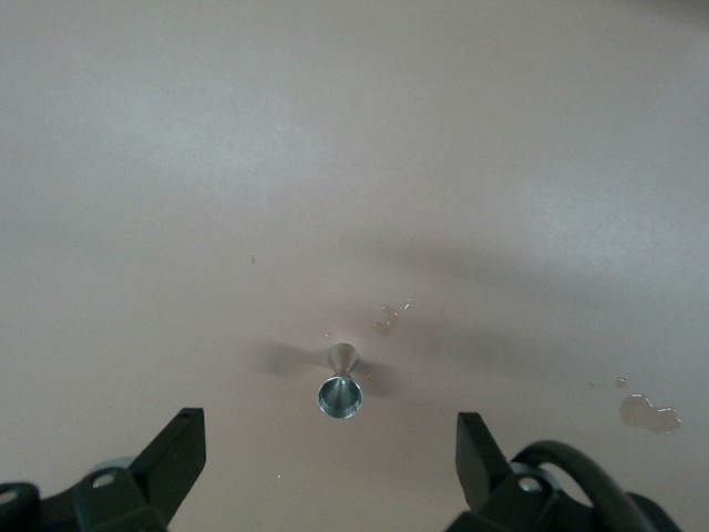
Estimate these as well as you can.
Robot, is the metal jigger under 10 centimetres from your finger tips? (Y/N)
N
